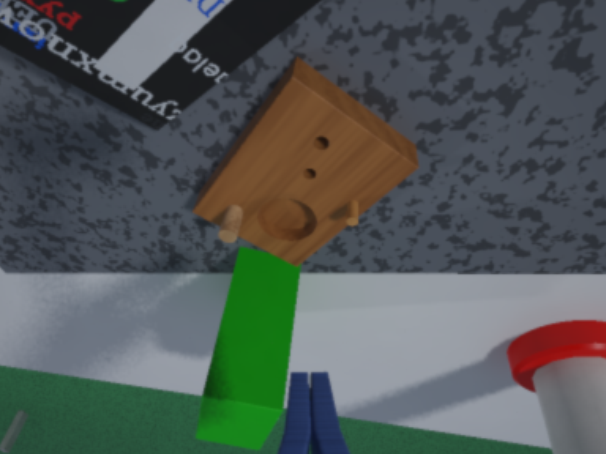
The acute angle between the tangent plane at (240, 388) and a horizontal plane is 90°.
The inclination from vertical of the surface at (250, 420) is 90°.
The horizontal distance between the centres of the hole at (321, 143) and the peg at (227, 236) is 7 centimeters.
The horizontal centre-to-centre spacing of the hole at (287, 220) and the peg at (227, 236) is 3 centimeters.
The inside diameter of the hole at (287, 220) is 3 centimeters.
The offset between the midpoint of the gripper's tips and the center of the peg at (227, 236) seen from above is 6 centimeters.
